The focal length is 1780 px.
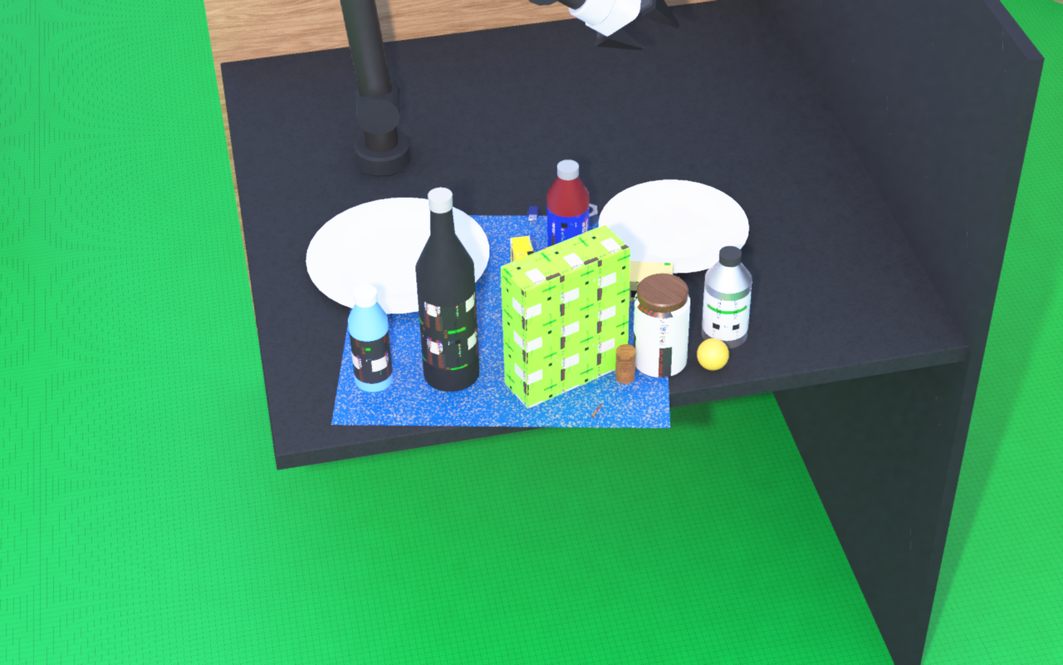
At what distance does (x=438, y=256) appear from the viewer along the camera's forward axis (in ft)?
7.38

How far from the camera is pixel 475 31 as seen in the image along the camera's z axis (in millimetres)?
3052

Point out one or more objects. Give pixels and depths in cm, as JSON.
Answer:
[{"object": "bottle", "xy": [567, 204], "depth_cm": 248.9}]

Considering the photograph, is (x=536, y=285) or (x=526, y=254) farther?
(x=526, y=254)

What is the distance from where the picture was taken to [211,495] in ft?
10.73

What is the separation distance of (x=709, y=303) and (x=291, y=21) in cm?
97.9

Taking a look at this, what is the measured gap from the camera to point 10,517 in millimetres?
3240

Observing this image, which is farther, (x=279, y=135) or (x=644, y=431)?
(x=644, y=431)

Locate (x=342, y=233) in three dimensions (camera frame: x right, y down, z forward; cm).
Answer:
(-27.8, -14.5, 262.4)

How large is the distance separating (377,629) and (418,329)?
29.92 inches

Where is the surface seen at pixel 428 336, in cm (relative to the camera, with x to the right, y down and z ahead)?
(-13.5, 0.5, 233.0)

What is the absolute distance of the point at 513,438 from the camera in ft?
11.05

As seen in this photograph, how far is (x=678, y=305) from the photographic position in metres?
2.31

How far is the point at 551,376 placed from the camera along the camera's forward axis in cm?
234.3

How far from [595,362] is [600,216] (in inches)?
13.13

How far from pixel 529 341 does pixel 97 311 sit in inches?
64.85

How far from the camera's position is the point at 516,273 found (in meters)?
2.25

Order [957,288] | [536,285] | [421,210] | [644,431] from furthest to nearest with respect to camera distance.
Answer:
[644,431], [421,210], [957,288], [536,285]
